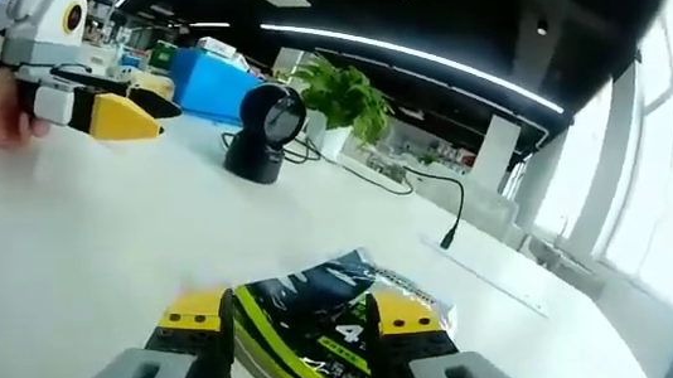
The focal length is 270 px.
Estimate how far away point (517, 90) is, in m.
2.936
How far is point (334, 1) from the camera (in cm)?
346.4
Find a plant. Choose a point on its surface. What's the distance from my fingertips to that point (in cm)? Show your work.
Where the fingertips would meet: pixel (332, 275), depth ≈ 12.8 cm
Plant: pixel (340, 93), depth ≈ 79.3 cm
Forward = object depth - fingertip depth = 79.3 - 12.8 = 66.5 cm
Right of the fingertips ≈ 8.2 cm
Down from the fingertips ≈ -27.7 cm
Total distance = √(forward² + right² + down²) = √(66.5² + 8.2² + (-27.7)²) = 72.5 cm
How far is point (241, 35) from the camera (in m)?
5.332
